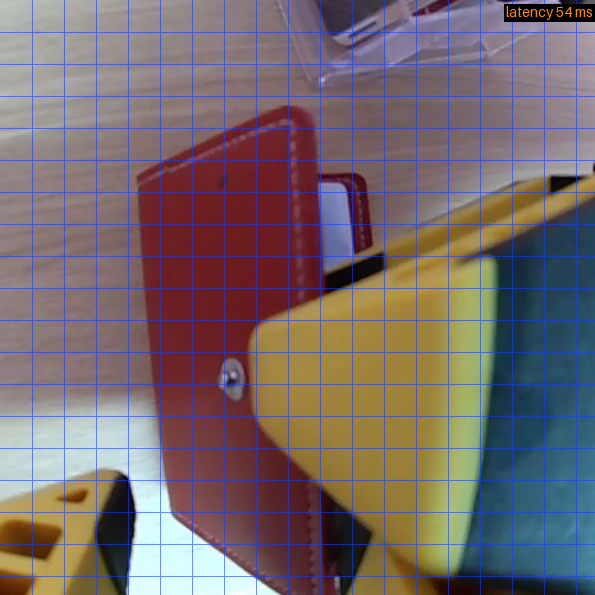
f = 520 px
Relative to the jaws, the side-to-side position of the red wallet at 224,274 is 0.3 cm left.
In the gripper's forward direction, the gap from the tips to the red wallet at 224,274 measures 3.6 cm.
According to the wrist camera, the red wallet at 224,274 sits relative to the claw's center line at 2.7 cm up.
